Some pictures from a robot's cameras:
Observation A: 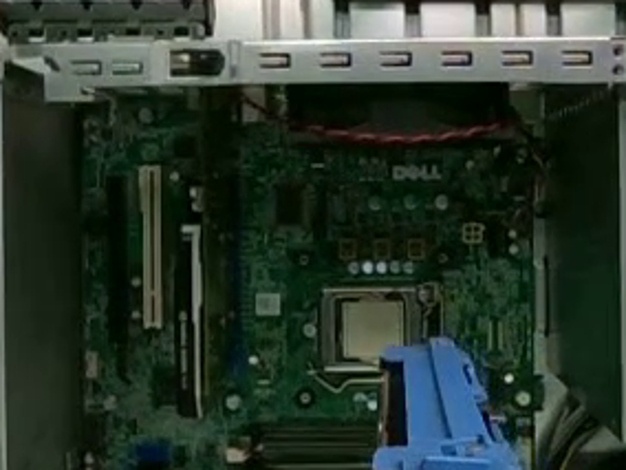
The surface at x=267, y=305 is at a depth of 0.476 meters.
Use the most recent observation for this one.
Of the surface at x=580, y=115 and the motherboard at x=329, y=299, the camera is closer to the surface at x=580, y=115.
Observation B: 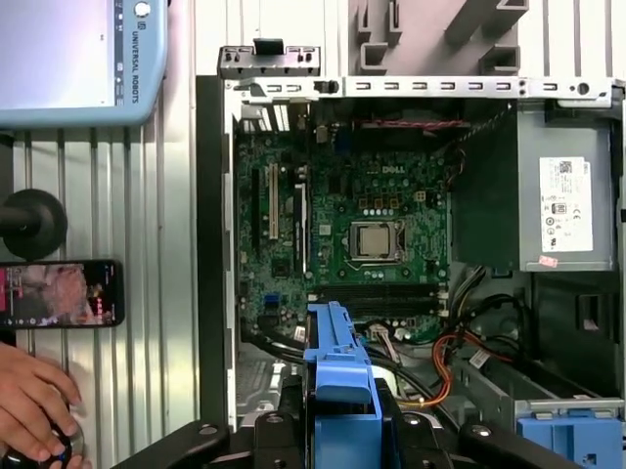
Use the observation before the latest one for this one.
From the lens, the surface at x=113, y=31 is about 0.368 meters away.
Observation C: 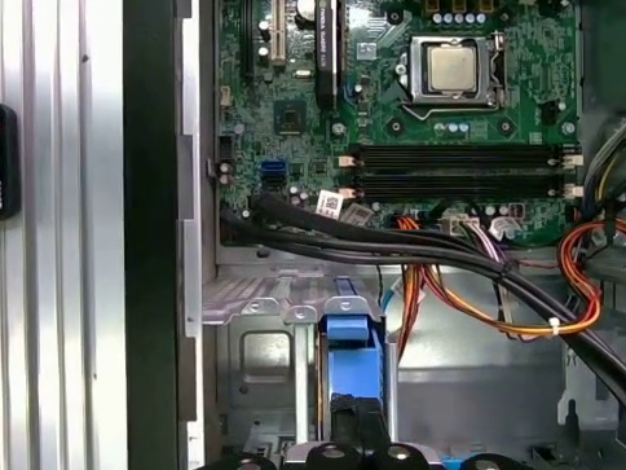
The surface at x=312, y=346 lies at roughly 0.208 meters from the camera.
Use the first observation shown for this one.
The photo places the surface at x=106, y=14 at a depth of 0.363 meters.
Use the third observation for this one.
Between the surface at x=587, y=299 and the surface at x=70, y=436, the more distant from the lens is the surface at x=70, y=436.
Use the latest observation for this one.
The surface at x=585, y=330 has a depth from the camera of 0.263 meters.
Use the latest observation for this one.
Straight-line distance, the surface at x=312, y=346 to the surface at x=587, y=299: 0.176 meters.
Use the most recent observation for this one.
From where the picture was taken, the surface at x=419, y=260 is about 0.278 meters away.
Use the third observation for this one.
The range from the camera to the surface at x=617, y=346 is 0.346 meters.
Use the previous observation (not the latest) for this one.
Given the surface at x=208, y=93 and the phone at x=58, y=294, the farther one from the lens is the phone at x=58, y=294.
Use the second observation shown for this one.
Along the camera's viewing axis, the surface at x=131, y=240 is 0.463 meters out.
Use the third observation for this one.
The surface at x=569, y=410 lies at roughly 0.305 meters from the camera.
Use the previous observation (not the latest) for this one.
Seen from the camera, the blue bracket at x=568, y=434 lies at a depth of 0.305 meters.
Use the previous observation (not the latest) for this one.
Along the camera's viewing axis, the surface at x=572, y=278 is 0.393 meters out.
